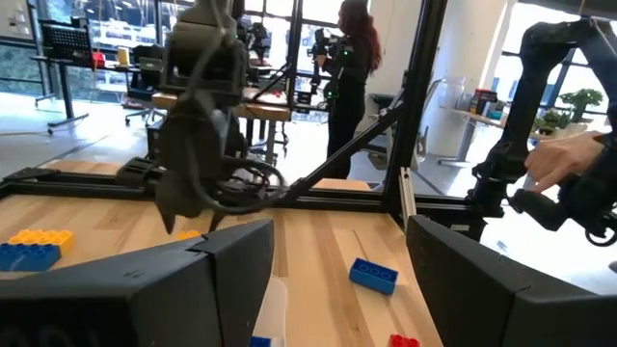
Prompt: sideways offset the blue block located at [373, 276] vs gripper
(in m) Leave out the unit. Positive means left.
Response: -0.077

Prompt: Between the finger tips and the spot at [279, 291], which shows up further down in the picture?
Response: the spot at [279, 291]

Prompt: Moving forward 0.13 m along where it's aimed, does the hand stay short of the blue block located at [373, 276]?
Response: yep

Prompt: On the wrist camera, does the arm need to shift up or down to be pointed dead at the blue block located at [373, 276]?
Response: down

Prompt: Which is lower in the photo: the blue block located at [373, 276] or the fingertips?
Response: the blue block located at [373, 276]

